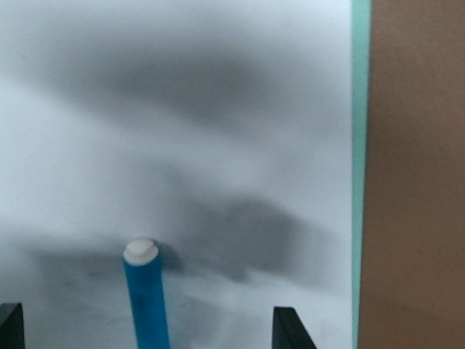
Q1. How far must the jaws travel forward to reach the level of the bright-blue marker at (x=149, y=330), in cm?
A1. 2.6 centimeters

